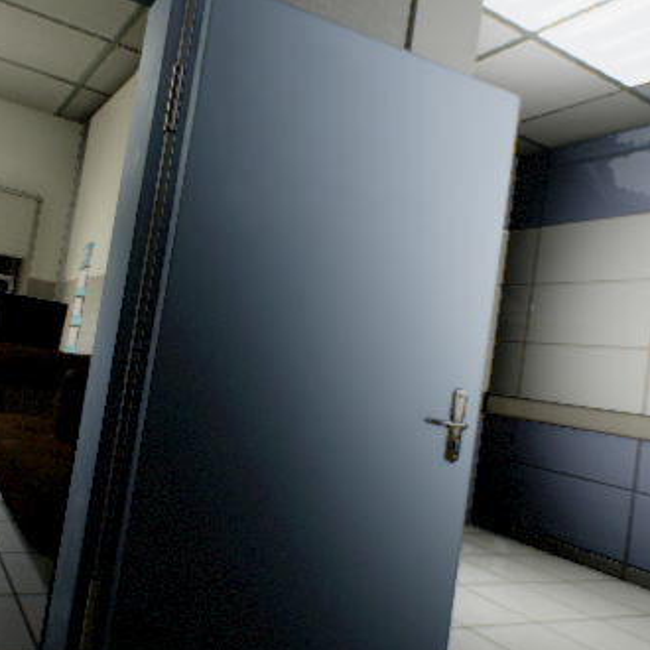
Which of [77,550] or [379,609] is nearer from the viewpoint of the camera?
[77,550]

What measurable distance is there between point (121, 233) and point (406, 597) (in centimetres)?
137

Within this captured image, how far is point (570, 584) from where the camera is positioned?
172 inches

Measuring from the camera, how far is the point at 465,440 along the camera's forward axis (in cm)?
209

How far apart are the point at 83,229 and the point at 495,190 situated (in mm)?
4445

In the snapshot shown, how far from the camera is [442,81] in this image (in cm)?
203

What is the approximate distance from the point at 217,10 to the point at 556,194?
464 centimetres

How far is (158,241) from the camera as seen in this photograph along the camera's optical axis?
5.29ft

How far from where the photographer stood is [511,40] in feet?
13.7

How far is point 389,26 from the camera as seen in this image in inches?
83.7

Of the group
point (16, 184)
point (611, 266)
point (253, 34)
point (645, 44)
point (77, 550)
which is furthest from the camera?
point (16, 184)

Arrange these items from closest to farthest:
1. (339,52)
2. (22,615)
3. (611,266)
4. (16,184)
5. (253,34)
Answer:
(253,34)
(339,52)
(22,615)
(611,266)
(16,184)

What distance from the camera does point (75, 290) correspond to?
545 cm

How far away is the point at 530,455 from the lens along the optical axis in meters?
5.49

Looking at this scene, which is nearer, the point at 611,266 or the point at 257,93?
the point at 257,93

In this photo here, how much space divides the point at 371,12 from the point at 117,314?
1.28 m

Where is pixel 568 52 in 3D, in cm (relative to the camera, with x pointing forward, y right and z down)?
(427, 145, -170)

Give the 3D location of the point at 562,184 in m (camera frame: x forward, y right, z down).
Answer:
(5.71, 1.90, -1.18)

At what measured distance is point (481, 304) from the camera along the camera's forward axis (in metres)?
2.12

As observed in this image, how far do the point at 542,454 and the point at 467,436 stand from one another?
3.61 m

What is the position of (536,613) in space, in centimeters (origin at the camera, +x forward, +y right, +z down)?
(359, 107, 152)

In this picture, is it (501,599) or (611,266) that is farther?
(611,266)

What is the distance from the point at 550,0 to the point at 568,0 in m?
0.09
